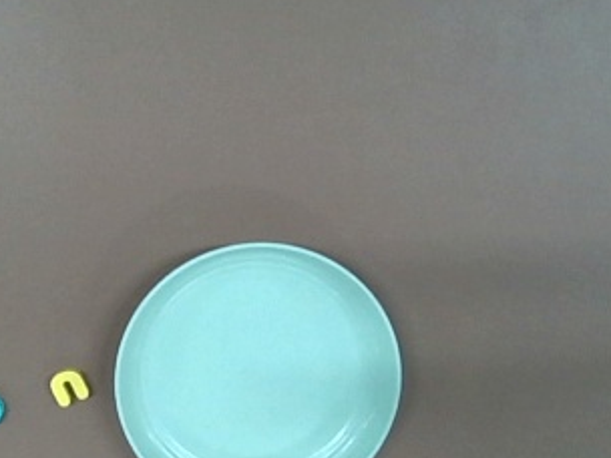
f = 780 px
Query: What's the camera's distance to the point at column 95, row 171? Report lengths in inches.
Result: 20.3
Query: Need depth of the point at column 501, row 195 from the camera. Report lengths in inches.
Result: 22.2
Query: How far is the point at column 525, row 396 located from the point at column 173, row 332? Report lengths in inches.
Result: 10.3
Query: Report the depth value at the point at column 179, row 418. Report lengths in inches.
Result: 21.5
Query: Looking at this photo, what's the depth of the point at column 533, row 330? Report lengths in inches.
Result: 22.9
Query: What's the depth to the point at column 525, row 396? Report lengths in inches.
Result: 23.1
Query: i need the depth for the point at column 402, row 332
Report lengths in inches.
Result: 22.3
